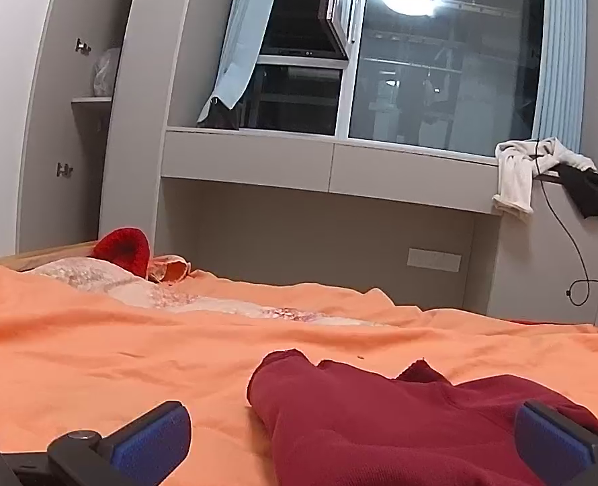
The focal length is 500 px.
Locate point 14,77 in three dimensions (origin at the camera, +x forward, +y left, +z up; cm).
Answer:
(177.1, 119.5, 70.0)

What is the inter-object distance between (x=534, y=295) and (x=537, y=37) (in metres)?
1.731

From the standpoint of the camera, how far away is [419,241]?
8.124ft

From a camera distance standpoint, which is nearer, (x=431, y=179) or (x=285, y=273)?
(x=431, y=179)

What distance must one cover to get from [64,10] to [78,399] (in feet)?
7.062

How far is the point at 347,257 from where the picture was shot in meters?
2.535

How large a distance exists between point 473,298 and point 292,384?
198.6cm

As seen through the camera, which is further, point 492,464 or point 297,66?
point 297,66

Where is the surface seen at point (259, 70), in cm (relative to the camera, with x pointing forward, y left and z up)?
(274.6, 24.2, 97.7)

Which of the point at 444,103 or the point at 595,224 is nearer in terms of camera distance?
the point at 595,224

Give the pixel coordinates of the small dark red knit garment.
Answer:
(401, 446)

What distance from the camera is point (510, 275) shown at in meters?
1.867

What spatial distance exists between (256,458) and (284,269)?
222.6 centimetres

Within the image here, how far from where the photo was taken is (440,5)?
2677mm

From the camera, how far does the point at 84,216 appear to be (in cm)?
241.5

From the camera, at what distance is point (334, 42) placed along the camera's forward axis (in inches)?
92.38

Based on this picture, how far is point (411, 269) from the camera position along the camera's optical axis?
248.9cm

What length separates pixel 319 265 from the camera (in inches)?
100.70
